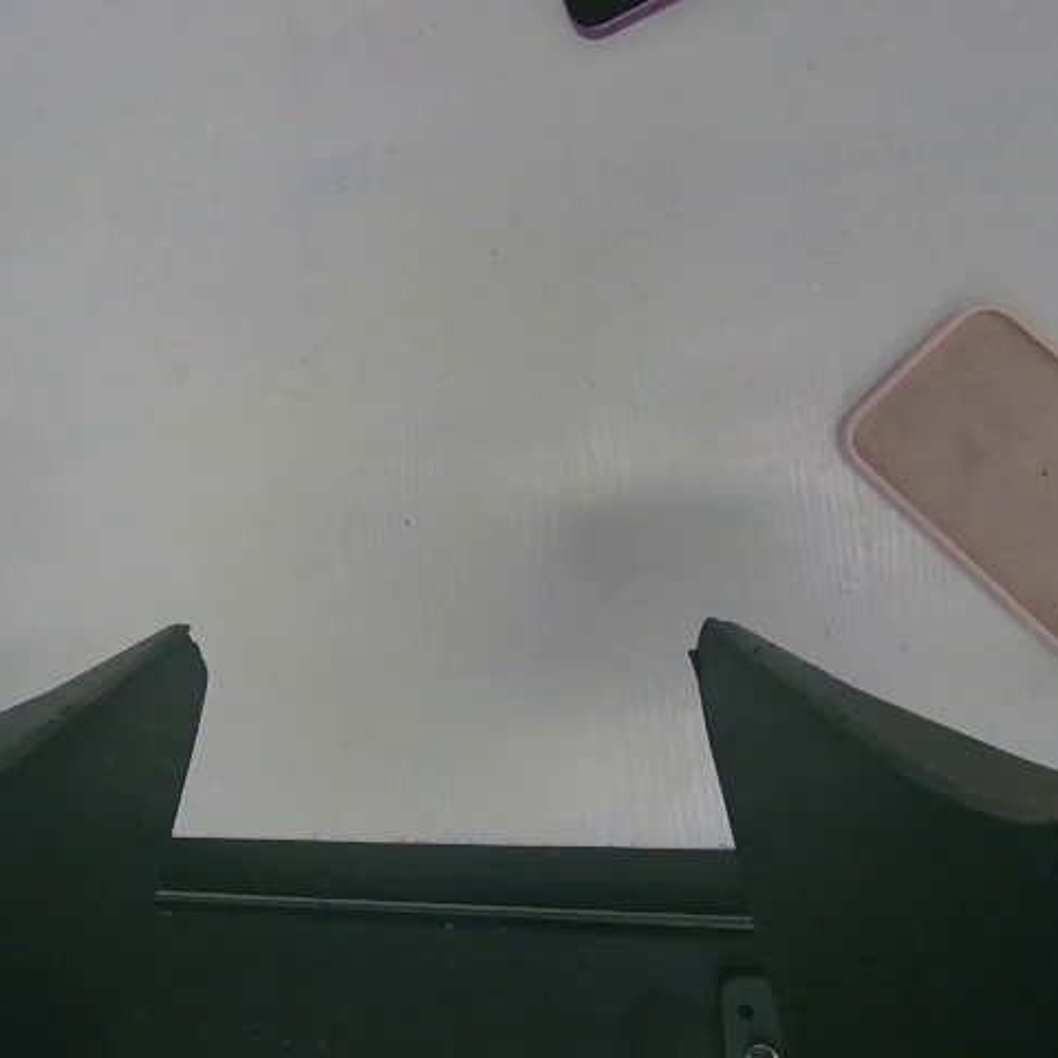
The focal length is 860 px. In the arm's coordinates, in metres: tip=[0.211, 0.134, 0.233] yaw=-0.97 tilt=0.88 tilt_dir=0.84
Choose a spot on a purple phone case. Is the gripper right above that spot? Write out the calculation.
Purple phone case: at (602, 31)
Where the gripper would land: (605, 563)
Gap right in the image ≈ 0.001 m
Gap up in the image ≈ 0.217 m
Image right, in the arm's axes = (cos(yaw), sin(yaw)) = (cos(-0.97), sin(-0.97)) = (0.565, -0.825)
Image up, in the arm's axes = (-sin(yaw), cos(yaw)) = (0.825, 0.565)
Move = gap right × image right + gap up × image up = 0.001 × (0.565, -0.825) + 0.217 × (0.825, 0.565) = (0.180, 0.122) m
Goal = tip + move = (0.211, 0.134) + (0.180, 0.122) = (0.391, 0.256) m
Distance to move = √(0.180² + 0.122²) = 0.217 m
Lined up (within 0.02 m)? 0.217 ≥ 0.02, so no
